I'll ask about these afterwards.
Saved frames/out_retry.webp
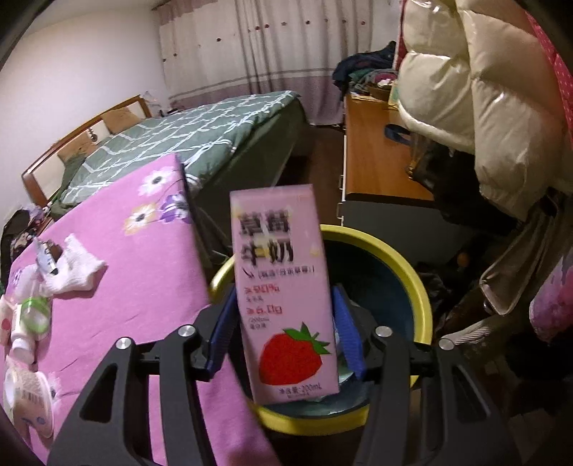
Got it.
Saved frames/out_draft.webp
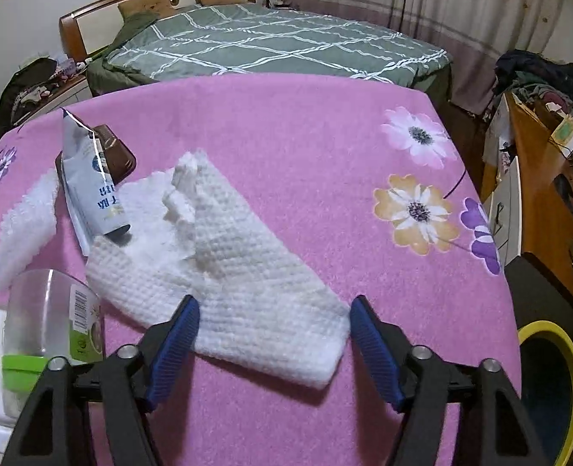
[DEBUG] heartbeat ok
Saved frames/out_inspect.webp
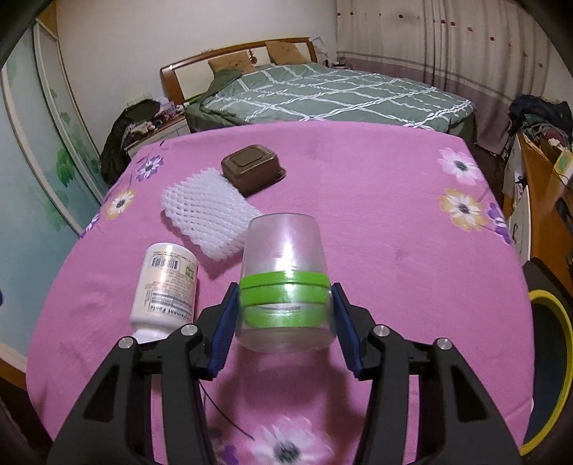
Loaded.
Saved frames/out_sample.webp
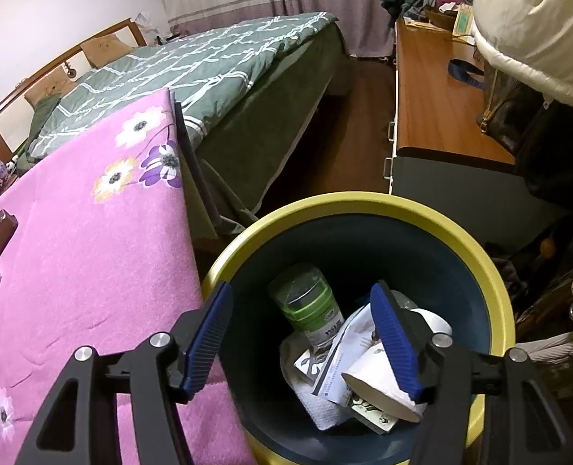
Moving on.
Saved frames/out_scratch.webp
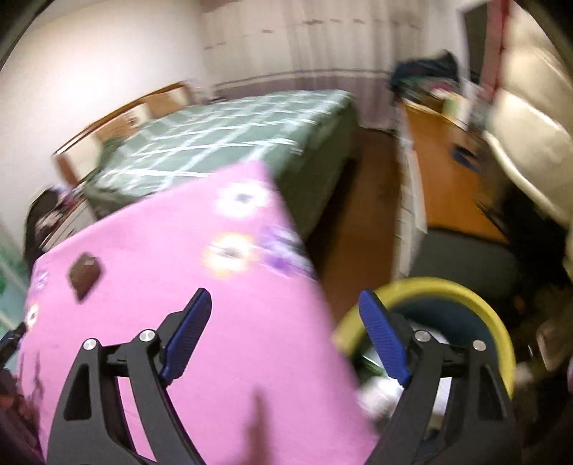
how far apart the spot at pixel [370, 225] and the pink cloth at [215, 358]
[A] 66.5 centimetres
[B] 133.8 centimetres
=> [B] 133.8 centimetres
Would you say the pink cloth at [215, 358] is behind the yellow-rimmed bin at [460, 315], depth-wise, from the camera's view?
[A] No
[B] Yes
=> [A] No
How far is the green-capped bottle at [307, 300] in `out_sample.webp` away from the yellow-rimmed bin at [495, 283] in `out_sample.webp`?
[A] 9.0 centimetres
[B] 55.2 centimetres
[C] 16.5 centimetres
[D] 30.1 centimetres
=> [C] 16.5 centimetres
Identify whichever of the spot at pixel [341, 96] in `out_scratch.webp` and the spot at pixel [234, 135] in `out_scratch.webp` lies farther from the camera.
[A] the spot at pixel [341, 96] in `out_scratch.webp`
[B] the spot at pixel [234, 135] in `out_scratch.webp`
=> [A] the spot at pixel [341, 96] in `out_scratch.webp`
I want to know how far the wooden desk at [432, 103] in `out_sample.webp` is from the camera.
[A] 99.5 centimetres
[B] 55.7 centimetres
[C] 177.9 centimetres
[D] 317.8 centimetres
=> [B] 55.7 centimetres
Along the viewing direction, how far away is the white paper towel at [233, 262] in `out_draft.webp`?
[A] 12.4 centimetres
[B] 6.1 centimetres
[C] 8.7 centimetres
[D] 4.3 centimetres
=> [A] 12.4 centimetres
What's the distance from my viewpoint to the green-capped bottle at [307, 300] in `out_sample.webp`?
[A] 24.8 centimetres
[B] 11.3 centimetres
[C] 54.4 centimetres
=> [A] 24.8 centimetres
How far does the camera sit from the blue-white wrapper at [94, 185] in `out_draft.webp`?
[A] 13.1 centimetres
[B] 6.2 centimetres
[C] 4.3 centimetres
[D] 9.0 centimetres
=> [A] 13.1 centimetres
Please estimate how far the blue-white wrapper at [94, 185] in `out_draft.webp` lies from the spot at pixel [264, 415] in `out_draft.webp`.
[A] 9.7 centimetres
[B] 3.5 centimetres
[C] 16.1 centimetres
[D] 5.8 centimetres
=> [C] 16.1 centimetres
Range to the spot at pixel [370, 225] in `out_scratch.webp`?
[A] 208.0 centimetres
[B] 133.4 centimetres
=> [B] 133.4 centimetres
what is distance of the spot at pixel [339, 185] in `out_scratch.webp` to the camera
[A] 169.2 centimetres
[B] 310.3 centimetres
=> [A] 169.2 centimetres
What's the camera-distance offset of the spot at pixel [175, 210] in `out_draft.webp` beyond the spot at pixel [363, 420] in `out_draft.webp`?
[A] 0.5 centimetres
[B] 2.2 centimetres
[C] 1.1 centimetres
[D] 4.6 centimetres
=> [D] 4.6 centimetres
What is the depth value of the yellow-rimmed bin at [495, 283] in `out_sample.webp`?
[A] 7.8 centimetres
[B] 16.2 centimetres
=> [B] 16.2 centimetres
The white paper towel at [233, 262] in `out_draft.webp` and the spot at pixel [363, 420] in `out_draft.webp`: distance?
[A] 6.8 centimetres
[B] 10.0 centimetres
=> [B] 10.0 centimetres
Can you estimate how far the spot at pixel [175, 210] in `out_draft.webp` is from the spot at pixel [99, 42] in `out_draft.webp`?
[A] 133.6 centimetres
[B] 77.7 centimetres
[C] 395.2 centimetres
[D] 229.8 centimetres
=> [D] 229.8 centimetres
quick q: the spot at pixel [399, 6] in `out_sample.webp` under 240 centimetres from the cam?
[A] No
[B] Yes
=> [B] Yes
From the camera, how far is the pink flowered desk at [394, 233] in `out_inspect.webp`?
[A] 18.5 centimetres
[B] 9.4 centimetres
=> [A] 18.5 centimetres
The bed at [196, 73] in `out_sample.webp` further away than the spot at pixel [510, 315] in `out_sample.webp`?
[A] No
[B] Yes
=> [B] Yes
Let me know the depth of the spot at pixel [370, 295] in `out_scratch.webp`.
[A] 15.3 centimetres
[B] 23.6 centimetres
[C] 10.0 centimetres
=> [C] 10.0 centimetres
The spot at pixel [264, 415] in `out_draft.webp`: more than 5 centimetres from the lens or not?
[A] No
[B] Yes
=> [B] Yes
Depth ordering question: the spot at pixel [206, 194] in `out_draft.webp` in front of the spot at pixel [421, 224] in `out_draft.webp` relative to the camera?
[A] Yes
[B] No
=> [A] Yes
